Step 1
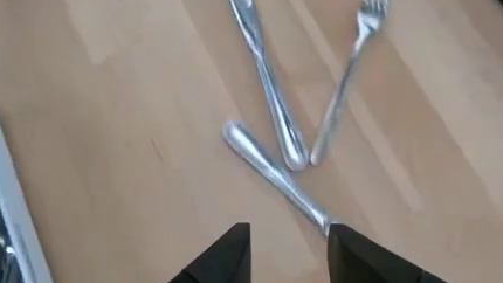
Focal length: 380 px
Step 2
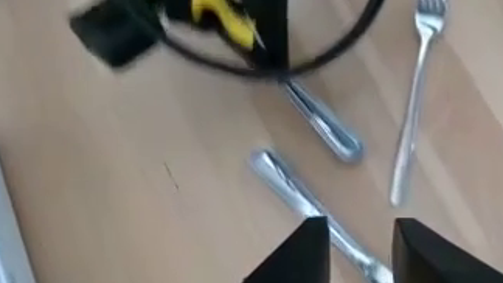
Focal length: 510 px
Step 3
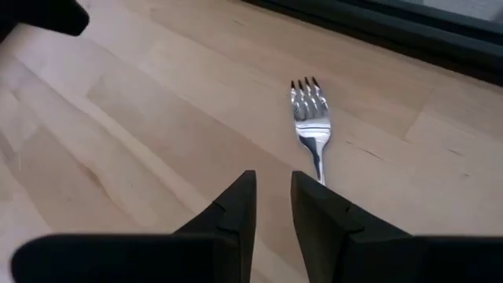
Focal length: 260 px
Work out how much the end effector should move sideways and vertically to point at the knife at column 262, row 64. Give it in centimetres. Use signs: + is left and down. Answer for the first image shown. (+0.3, -3.5)
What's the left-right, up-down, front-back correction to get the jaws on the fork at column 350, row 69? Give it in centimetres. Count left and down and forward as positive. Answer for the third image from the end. (-7.0, -3.2, +23.4)
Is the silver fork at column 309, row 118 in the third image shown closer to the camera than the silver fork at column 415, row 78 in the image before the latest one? Yes.
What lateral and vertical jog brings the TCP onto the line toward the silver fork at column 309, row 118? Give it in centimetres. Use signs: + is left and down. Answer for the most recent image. (-2.9, -1.1)
